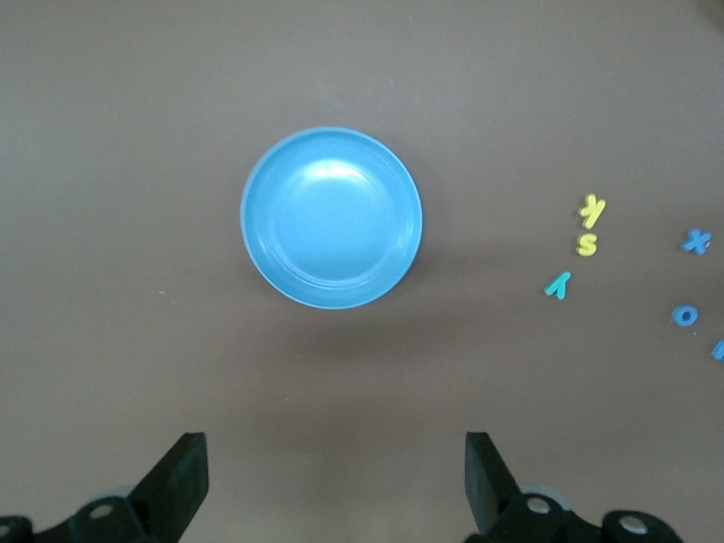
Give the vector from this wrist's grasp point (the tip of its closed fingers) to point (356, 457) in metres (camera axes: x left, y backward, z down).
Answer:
(0.001, -0.405, 0.174)

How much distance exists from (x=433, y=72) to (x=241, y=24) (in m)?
0.208

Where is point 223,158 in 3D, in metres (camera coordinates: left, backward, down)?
(0.158, -0.487, -0.131)

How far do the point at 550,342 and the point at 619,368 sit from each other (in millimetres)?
95

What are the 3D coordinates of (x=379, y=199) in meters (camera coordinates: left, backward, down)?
(-0.016, -0.487, -0.085)

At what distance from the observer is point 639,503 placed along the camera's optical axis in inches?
22.74

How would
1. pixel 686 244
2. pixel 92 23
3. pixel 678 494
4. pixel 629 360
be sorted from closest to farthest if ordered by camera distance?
pixel 92 23
pixel 686 244
pixel 629 360
pixel 678 494

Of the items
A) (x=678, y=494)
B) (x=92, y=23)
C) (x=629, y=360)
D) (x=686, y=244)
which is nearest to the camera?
(x=92, y=23)

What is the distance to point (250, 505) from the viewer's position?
590mm

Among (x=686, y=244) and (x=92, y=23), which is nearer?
(x=92, y=23)

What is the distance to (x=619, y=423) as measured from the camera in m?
0.552

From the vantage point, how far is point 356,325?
0.529m

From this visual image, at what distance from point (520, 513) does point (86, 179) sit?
0.555 m

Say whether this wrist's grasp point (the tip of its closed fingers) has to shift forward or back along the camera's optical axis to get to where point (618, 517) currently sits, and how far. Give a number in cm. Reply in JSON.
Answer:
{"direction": "back", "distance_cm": 6.6}

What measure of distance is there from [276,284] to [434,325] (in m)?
0.193

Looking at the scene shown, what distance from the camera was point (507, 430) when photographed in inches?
21.91

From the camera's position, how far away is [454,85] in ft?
1.528

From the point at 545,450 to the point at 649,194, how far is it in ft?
1.108

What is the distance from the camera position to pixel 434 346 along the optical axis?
0.533 meters

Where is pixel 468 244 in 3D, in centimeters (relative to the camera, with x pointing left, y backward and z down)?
(-11.9, -50.5, -3.6)

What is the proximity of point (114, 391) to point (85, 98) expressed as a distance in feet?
1.152

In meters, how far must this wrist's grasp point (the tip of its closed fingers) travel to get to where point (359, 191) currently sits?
0.357

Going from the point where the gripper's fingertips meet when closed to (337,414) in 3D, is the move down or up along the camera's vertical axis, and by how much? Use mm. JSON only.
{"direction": "down", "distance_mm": 113}

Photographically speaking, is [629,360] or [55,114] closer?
[55,114]

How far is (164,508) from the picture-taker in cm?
11.9

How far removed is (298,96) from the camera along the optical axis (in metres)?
0.471
